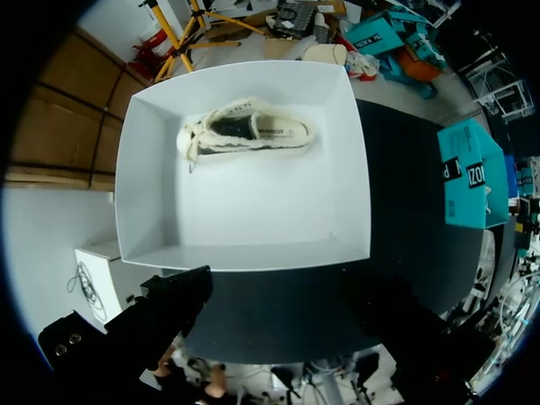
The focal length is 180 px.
Along the camera's viewing axis, the spot at pixel (275, 303) is 35.0 centimetres out.
The spot at pixel (292, 215) lies at roughly 34.3 centimetres from the camera.
A string stretched from the spot at pixel (202, 239) to the spot at pixel (275, 303) would measure 20.7 centimetres.
